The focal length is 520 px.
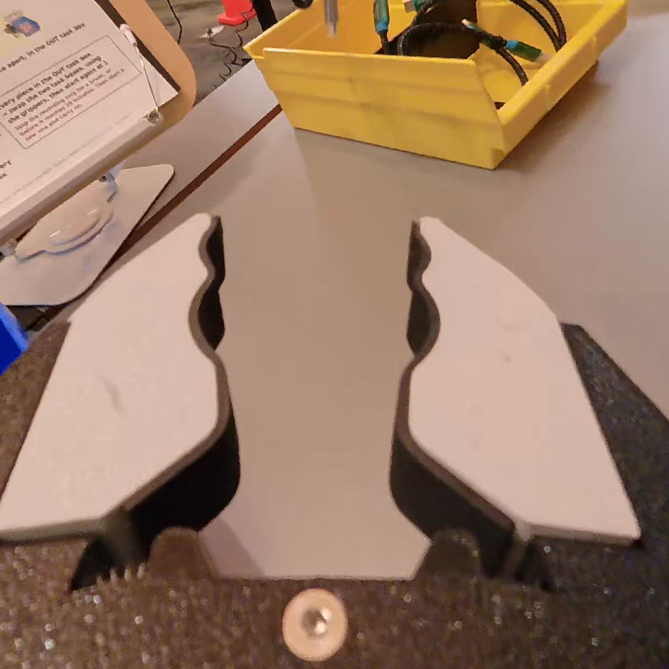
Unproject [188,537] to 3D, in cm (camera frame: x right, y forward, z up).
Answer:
(-1.7, 6.3, -2.2)

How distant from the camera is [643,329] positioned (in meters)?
0.300

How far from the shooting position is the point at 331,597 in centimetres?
5.6

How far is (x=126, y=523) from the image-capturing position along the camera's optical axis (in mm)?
65

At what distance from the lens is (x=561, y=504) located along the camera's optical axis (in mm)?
68

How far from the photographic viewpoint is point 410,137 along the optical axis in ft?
1.497

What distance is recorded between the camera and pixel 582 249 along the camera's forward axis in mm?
347

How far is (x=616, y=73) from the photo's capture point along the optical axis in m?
0.453

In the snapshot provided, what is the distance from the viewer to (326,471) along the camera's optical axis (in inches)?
12.17

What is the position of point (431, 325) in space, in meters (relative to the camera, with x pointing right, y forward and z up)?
(0.017, 0.095, 0.003)

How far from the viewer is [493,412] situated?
0.078 meters
